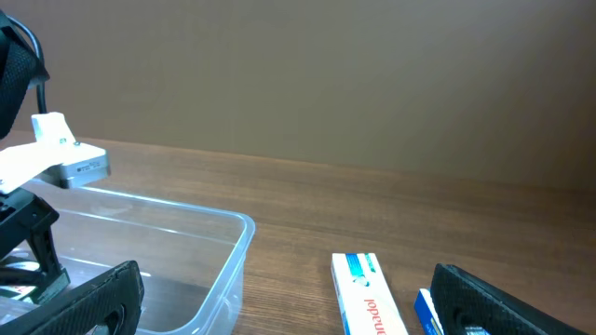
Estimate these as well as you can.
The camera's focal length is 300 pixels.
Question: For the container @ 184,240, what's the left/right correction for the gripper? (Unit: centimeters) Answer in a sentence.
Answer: The TCP must translate sideways to align with the container @ 184,240, by 11.2 cm to the left.

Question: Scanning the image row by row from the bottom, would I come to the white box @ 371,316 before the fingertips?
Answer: Yes.

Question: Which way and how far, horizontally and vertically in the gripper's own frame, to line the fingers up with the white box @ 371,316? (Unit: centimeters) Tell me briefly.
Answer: Go 7.0 cm to the right and 17.2 cm down.

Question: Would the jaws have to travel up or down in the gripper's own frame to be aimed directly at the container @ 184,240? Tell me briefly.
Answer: It's down in the gripper's frame.

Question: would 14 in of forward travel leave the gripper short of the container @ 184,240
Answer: no

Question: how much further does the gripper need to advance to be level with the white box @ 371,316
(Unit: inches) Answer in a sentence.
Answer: Only counting the approach direction, the white box @ 371,316 is forward of the fingertip plane by 4.9 in.

